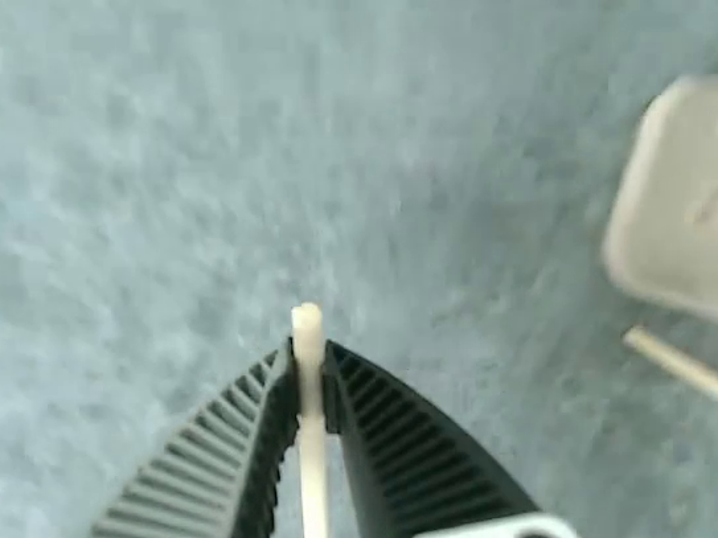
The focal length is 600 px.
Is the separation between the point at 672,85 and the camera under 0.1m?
No.
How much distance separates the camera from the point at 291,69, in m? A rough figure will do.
0.20m.
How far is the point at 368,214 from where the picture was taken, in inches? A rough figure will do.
8in.
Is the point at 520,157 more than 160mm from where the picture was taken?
Yes.
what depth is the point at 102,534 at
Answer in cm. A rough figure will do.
8cm.
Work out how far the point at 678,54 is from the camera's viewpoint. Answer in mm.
199mm.
